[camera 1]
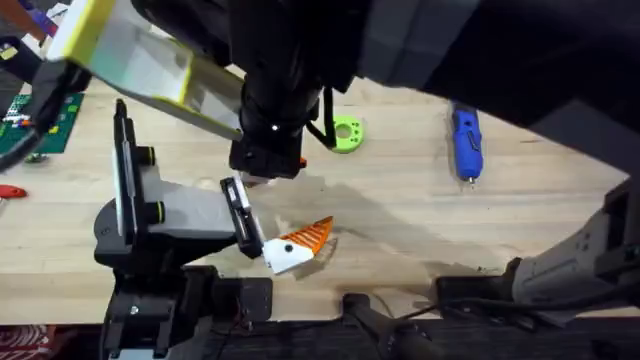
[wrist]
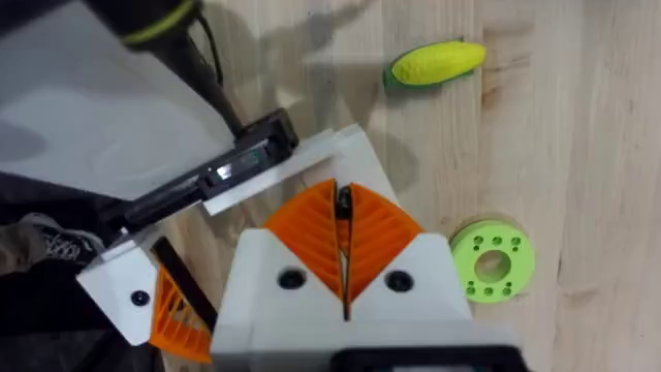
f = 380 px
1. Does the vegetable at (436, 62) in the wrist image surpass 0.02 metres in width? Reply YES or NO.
YES.
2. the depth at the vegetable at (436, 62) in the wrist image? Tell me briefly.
Approximately 0.335 metres.
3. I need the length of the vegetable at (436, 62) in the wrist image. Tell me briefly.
About 0.091 metres, I think.
